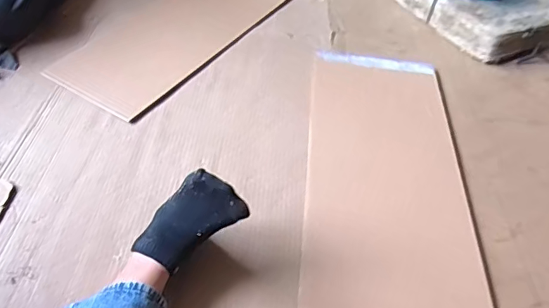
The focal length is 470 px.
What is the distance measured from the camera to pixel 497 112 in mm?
967

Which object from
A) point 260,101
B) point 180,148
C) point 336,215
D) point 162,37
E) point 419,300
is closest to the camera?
point 419,300

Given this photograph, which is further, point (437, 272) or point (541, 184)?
point (541, 184)

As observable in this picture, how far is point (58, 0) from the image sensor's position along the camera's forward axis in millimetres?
1072

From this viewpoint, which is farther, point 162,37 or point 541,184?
point 162,37

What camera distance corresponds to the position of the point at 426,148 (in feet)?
2.813

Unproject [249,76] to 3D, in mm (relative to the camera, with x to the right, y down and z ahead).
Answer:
(-54, -163, 969)

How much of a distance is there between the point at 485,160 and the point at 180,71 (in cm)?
60.2

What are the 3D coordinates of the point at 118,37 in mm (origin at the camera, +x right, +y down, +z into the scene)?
(-353, -263, 1013)

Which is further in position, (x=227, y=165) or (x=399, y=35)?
(x=399, y=35)

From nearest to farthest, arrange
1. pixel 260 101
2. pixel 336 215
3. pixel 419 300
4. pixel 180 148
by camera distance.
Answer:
1. pixel 419 300
2. pixel 336 215
3. pixel 180 148
4. pixel 260 101

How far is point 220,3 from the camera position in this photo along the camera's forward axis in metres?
1.139

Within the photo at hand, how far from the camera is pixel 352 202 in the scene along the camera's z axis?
2.532 feet

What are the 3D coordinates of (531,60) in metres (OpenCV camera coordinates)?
(0.551, -0.206, 1.080)

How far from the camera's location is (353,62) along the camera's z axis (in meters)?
1.023

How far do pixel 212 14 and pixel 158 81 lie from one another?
27.0cm

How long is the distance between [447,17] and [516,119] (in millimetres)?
287

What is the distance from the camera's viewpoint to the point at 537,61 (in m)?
1.078

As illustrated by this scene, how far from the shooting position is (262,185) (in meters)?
0.793

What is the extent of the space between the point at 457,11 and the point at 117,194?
83.0 cm

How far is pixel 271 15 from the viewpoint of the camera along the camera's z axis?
112.3 centimetres

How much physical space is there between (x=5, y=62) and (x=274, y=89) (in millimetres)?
566

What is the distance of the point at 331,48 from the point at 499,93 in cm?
34.9
